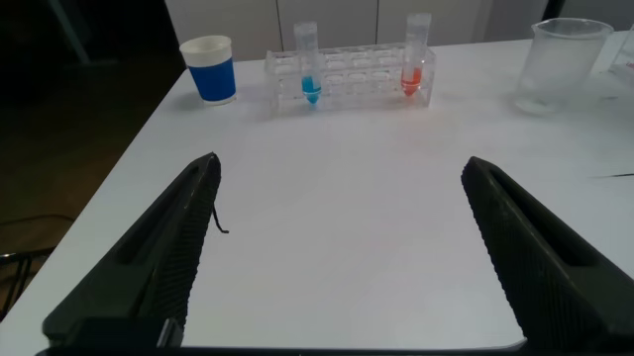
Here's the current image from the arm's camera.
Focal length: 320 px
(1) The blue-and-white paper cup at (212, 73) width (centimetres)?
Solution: 6.3 centimetres
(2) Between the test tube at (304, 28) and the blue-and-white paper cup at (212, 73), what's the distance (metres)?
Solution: 0.157 metres
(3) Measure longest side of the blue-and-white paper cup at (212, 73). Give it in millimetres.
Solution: 107 millimetres
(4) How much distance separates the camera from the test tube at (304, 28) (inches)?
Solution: 17.2 inches
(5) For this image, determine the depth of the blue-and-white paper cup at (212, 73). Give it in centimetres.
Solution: 48.6 centimetres
